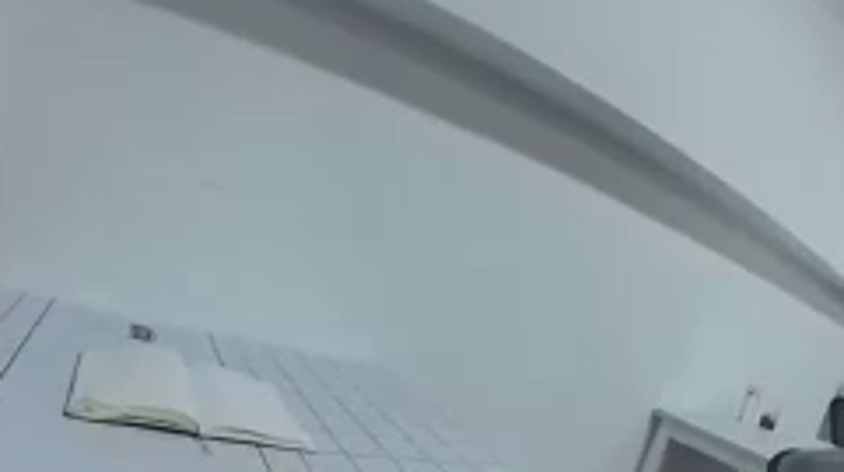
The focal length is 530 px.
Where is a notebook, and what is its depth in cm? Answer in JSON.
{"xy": [138, 382], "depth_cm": 61.7}
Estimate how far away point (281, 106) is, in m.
1.018
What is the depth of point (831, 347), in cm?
233.6
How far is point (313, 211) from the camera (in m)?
1.079
